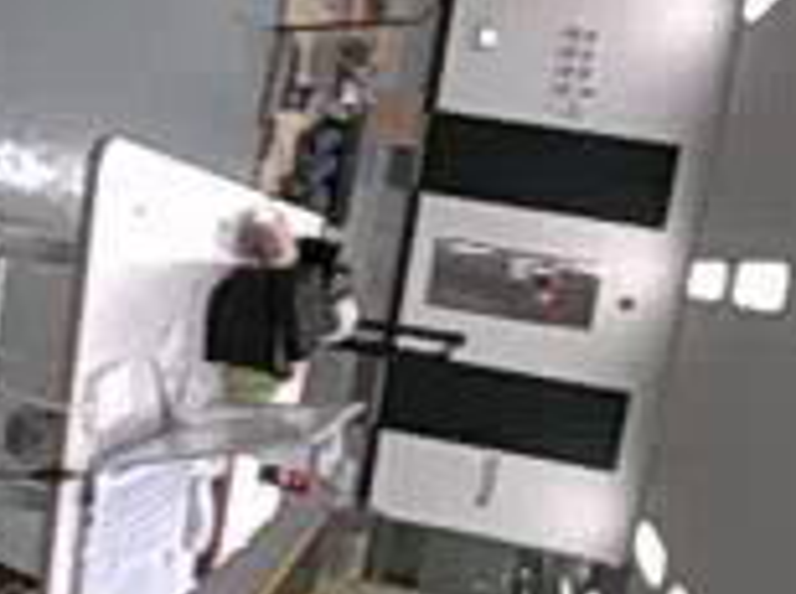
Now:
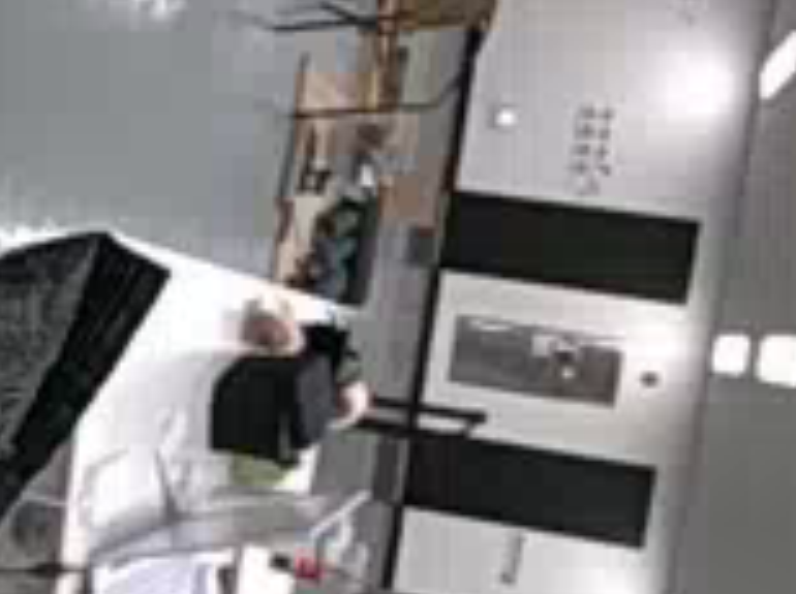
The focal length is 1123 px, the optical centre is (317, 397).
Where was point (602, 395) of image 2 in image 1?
[579, 319]
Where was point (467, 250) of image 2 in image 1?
[447, 171]
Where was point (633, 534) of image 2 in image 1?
[605, 457]
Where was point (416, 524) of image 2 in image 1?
[391, 445]
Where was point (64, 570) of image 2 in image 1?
[66, 475]
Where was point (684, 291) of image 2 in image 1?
[663, 216]
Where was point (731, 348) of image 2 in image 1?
[708, 274]
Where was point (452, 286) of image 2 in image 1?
[431, 208]
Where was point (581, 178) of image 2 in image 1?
[562, 100]
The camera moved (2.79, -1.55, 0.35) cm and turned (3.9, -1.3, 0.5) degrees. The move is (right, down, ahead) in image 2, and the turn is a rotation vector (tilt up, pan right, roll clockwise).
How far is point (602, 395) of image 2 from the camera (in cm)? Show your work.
In image 1: (579, 319)
Lens distortion: small
With the camera's turn undone = (579, 319) rotated by (-3.9, 1.3, -0.5) degrees = (605, 393)
Parallax in x = 605 - 602 = 3 px, too small to triangulate
Estimated depth ~ 898.2 cm
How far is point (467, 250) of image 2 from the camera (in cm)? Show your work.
In image 1: (447, 171)
Lens distortion: small
With the camera's turn undone = (447, 171) rotated by (-3.9, 1.3, -0.5) degrees = (470, 248)
Parallax in x = 470 - 467 = 3 px, too small to triangulate
Estimated depth ~ 906.1 cm
